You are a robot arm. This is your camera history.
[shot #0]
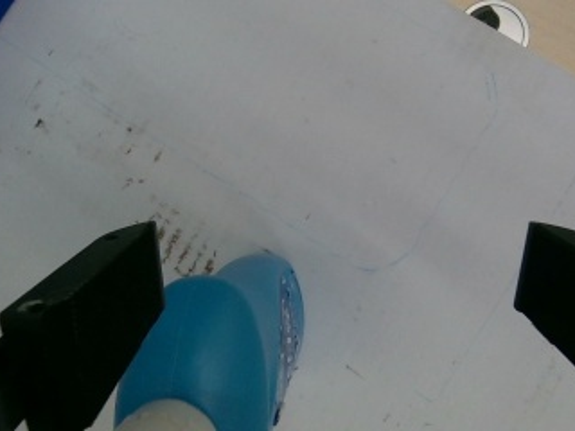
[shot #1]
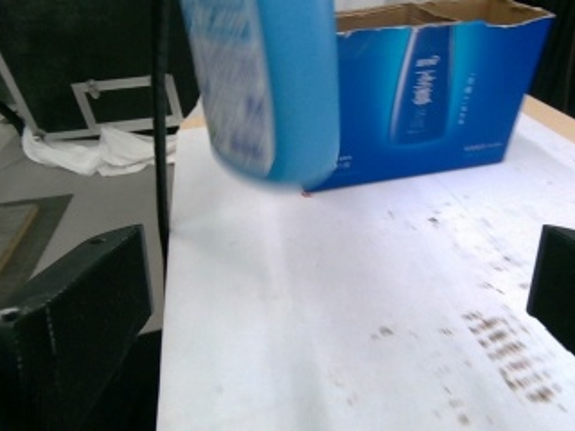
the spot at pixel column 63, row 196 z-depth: 170.6 cm
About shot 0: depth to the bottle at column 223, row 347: 13.0 cm
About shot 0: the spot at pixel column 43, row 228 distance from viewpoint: 31.4 cm
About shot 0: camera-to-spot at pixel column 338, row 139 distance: 29.0 cm
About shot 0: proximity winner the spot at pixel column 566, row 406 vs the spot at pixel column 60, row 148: the spot at pixel column 566, row 406
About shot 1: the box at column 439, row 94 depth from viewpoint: 38.5 cm
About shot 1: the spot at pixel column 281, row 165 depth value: 16.8 cm
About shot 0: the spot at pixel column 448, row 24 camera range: 28.4 cm
